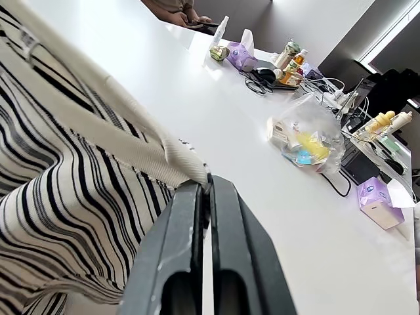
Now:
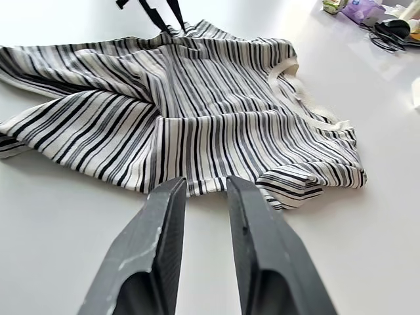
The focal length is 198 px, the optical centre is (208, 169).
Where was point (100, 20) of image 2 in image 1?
out of view
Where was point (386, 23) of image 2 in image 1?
[259, 70]
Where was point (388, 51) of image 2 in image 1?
[259, 93]
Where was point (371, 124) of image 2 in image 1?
[231, 155]
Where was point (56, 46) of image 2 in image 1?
out of view
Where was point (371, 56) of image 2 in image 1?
[243, 99]
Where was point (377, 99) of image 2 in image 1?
[240, 135]
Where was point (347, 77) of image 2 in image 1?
[220, 117]
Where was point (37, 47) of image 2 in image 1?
out of view
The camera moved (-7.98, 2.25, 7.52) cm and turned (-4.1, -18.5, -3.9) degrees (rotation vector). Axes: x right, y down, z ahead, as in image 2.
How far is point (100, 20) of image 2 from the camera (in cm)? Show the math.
Match in image 1: out of view, so can't triangulate
Depth by eye ~ 31.7 cm
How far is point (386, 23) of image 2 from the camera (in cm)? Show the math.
Match in image 1: (259, 70)
Lens distortion: too large to triangulate
Depth by eye ~ 63.4 cm
